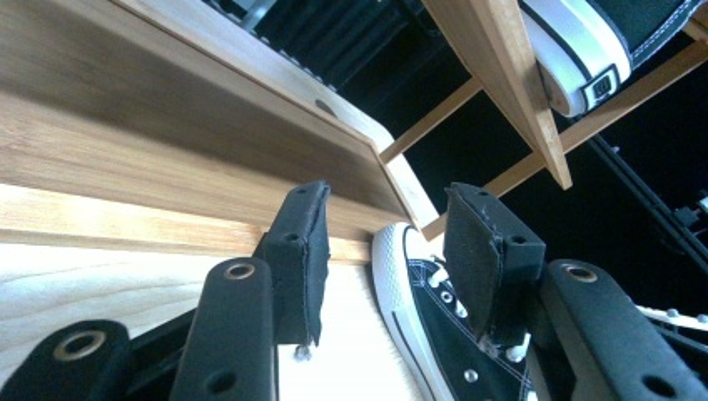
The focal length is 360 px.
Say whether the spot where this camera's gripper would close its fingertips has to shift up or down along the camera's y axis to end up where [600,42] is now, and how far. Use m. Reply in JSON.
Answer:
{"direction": "up", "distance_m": 0.081}

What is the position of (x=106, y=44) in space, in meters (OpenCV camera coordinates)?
(-0.162, -0.102, 0.235)

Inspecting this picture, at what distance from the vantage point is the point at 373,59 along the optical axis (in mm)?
1632

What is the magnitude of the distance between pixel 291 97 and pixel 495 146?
99.5cm

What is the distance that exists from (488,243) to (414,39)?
5.254 ft

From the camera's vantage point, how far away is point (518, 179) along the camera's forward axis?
0.438 meters

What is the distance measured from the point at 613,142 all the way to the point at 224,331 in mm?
1338

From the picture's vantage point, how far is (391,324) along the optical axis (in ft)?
0.965

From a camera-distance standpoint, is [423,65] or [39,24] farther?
[423,65]

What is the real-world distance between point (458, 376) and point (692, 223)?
109.3 cm

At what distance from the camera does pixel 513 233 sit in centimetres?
7.8

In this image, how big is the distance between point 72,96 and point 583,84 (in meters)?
0.263

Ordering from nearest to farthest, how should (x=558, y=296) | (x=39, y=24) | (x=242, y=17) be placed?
1. (x=558, y=296)
2. (x=39, y=24)
3. (x=242, y=17)

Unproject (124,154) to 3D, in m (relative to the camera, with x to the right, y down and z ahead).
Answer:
(-0.123, -0.024, 0.194)

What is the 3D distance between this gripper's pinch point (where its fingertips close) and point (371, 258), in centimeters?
22.5

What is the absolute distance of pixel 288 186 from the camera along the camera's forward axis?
12.05 inches

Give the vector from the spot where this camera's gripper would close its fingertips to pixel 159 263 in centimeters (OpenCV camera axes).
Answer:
(-10.5, 2.4, 6.4)

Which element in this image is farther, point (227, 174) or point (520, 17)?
point (227, 174)

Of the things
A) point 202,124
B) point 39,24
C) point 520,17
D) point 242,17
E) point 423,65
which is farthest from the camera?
point 242,17

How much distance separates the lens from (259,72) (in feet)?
1.305

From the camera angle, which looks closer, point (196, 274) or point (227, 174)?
point (196, 274)

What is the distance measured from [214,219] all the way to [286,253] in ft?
0.492

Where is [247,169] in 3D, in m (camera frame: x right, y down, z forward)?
(-0.079, -0.023, 0.275)

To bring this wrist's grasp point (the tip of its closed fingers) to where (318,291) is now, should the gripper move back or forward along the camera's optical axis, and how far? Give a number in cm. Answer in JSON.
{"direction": "back", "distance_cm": 2.5}

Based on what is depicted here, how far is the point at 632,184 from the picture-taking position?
1046mm

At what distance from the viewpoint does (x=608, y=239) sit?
1.068 metres

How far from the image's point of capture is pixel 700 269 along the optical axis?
0.947 metres
